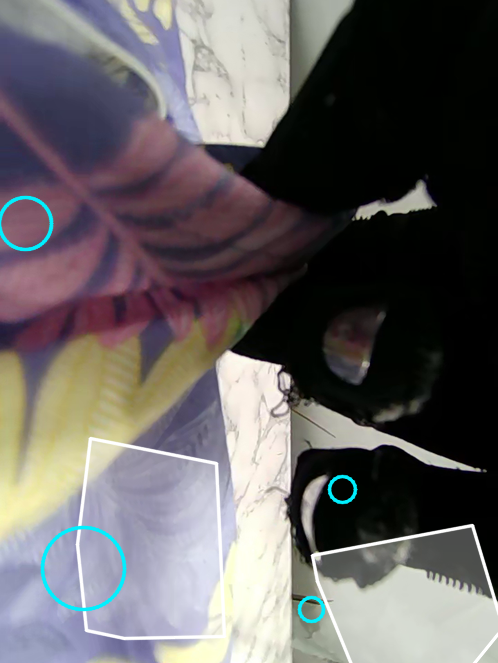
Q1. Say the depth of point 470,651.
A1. Approximately 0.481 m

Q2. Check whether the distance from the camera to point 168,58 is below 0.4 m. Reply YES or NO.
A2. YES

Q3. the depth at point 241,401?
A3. Approximately 0.399 m

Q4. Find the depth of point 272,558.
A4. Approximately 0.477 m

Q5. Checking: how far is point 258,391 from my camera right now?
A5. Approximately 0.439 m

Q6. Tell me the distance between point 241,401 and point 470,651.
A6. Approximately 0.479 m

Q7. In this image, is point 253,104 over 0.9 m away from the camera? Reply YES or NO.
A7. NO

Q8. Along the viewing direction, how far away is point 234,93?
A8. Approximately 0.391 m

